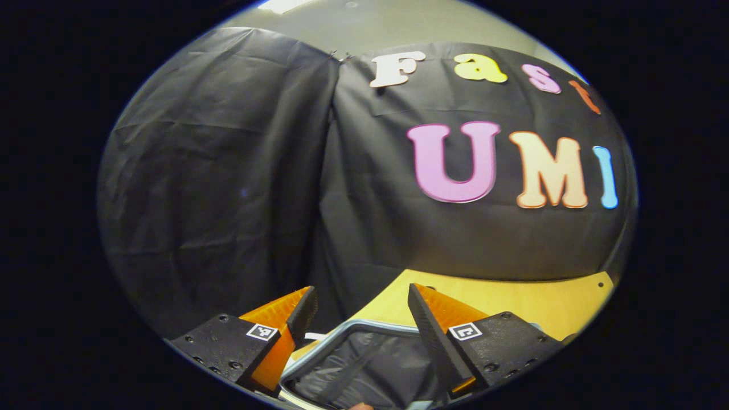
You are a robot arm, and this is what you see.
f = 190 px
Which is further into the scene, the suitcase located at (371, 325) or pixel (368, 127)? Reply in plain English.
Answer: Comparing how far the suitcase located at (371, 325) and pixel (368, 127) are from the camera, the farther is pixel (368, 127).
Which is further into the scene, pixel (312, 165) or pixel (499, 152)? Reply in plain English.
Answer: Comparing how far pixel (312, 165) and pixel (499, 152) are from the camera, the farther is pixel (312, 165).
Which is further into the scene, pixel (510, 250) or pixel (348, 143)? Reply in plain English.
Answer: Comparing how far pixel (510, 250) and pixel (348, 143) are from the camera, the farther is pixel (348, 143).
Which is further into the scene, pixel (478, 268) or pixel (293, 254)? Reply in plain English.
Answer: Comparing how far pixel (478, 268) and pixel (293, 254) are from the camera, the farther is pixel (293, 254).
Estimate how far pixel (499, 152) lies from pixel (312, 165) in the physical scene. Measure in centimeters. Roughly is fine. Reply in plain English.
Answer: Pixel (312, 165) and pixel (499, 152) are 69 centimetres apart.
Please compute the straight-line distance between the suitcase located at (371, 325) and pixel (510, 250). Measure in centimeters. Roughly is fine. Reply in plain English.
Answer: Measured point to point, the suitcase located at (371, 325) and pixel (510, 250) are 52 centimetres apart.
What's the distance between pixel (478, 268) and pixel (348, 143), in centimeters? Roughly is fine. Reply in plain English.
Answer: The distance separating pixel (478, 268) and pixel (348, 143) is roughly 76 centimetres.
